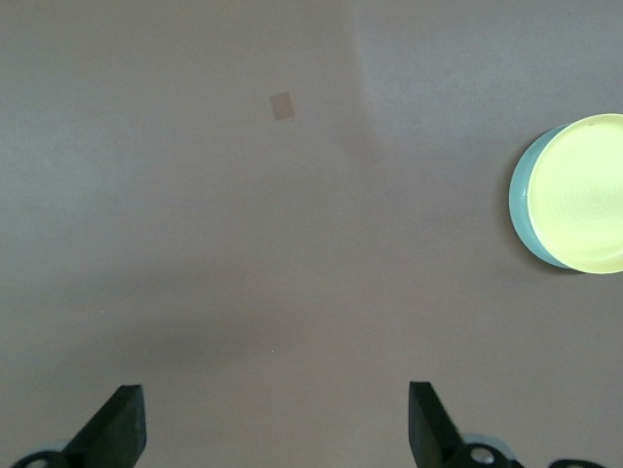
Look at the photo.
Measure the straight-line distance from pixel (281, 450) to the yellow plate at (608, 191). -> 523 millimeters
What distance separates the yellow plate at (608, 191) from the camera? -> 538 millimeters
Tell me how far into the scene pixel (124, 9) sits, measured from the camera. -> 515 millimeters
